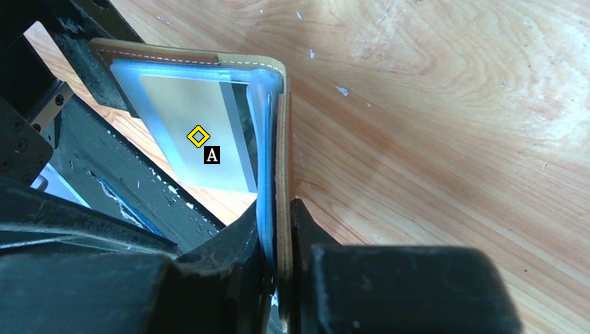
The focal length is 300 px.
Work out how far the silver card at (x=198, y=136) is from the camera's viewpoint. 14.4 centimeters.
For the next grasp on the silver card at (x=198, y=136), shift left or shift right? Left.
